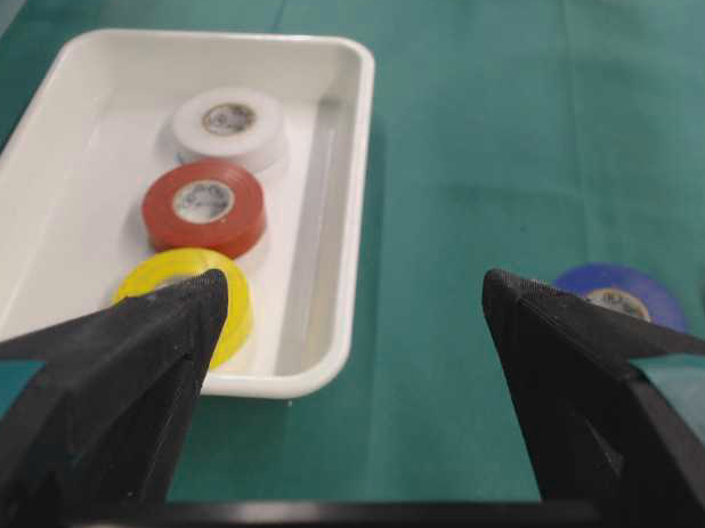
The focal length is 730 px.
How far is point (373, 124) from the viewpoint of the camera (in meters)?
0.520

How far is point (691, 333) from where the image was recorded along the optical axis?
40.9 cm

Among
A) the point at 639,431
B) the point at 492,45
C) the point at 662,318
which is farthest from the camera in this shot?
the point at 492,45

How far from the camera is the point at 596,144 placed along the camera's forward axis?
509mm

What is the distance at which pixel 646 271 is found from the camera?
0.437 metres

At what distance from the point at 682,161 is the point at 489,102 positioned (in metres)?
0.140

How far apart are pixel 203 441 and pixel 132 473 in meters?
0.249

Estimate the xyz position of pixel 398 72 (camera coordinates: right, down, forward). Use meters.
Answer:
(0.036, -0.148, 0.559)

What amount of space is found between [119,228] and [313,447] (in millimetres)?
193

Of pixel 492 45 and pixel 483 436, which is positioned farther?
pixel 492 45

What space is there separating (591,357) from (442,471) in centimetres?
26.3

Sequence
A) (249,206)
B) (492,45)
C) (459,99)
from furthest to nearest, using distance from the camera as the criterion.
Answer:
(492,45) > (459,99) > (249,206)

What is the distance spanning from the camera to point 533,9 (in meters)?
0.616

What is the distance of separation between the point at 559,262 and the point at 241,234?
19.2 centimetres

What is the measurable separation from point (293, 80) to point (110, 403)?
457mm

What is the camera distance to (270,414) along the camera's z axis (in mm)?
376

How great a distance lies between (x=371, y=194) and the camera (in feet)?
1.562

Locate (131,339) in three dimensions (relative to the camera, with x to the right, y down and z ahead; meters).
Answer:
(-0.034, 0.012, 0.111)

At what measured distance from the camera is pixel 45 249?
1.450 ft

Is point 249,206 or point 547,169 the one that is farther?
point 547,169

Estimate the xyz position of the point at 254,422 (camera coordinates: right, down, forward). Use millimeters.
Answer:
(-50, 81, 373)

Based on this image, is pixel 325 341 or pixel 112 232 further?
pixel 112 232

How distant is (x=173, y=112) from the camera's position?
52.5 centimetres
